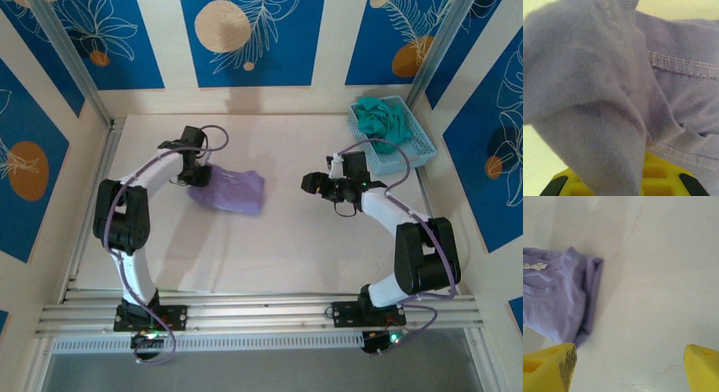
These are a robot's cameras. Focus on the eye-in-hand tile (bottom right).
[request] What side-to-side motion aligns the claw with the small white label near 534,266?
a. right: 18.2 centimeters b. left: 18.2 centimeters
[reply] b
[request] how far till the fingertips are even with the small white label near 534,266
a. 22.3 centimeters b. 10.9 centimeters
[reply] a
